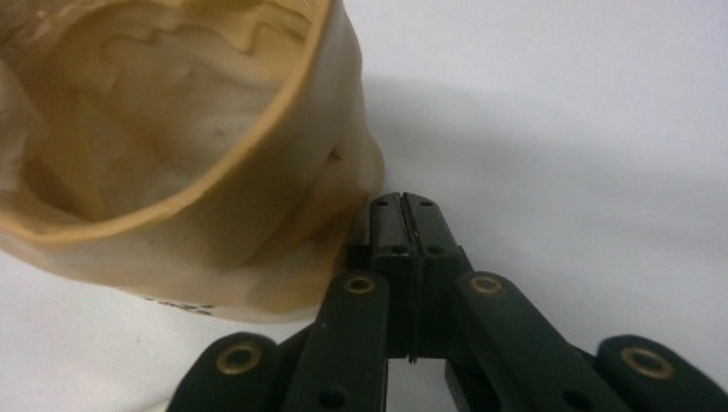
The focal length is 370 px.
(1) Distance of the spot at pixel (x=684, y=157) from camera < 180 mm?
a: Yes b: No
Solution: a: Yes
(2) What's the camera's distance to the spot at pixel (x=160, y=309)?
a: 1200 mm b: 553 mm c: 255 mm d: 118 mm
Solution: d: 118 mm
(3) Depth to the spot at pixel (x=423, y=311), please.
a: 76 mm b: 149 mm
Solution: a: 76 mm
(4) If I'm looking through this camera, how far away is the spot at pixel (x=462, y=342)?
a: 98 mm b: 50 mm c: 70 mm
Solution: c: 70 mm
